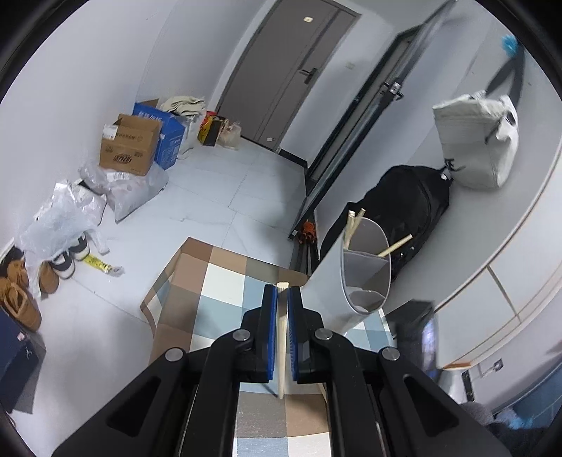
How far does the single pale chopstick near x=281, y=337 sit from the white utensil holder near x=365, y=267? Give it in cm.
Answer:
I'd say 22.6 cm.
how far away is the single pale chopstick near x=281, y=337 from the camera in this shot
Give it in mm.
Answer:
121 mm.
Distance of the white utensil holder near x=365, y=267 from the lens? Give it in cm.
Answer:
30.7 cm from the camera.
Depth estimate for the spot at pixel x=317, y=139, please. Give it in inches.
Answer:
Around 88.2 in.
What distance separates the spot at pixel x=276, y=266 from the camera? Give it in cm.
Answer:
Maybe 41.0 cm.
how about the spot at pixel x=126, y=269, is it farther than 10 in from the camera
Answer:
yes
